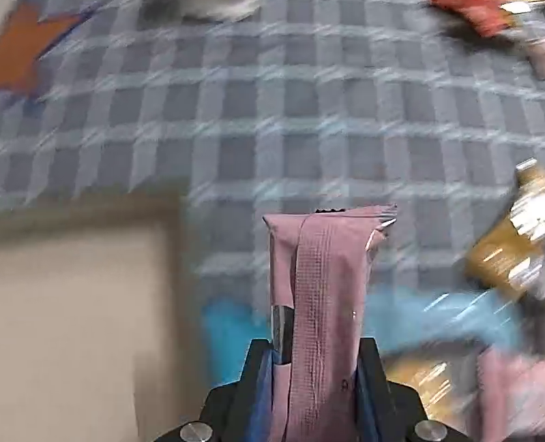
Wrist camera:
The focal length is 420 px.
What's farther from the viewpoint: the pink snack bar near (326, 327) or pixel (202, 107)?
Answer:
pixel (202, 107)
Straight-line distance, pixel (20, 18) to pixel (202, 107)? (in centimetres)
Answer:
20.0 centimetres
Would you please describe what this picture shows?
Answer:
A black gripper holds a pink wrapped packet above a grey checked cloth, with several blurry colourful packets and a beige panel with a darker border around it.
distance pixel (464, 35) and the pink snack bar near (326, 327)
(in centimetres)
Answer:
27.7 centimetres
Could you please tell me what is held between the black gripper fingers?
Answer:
A pink wrapped packet
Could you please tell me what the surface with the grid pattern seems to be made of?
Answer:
It seems to be made of woven fabric.
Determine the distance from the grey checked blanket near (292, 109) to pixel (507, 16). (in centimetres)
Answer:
20.6 centimetres
